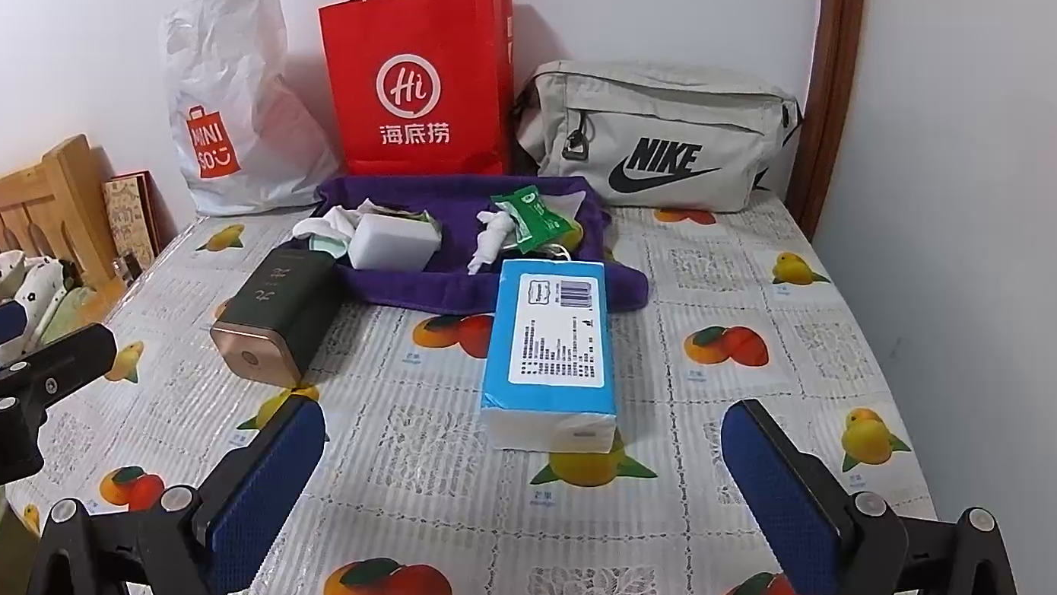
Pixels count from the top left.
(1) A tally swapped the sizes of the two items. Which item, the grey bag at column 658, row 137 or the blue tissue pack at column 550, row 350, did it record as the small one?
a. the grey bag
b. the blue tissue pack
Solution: a. the grey bag
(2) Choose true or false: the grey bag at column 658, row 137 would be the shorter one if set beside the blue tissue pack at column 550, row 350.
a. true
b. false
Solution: b. false
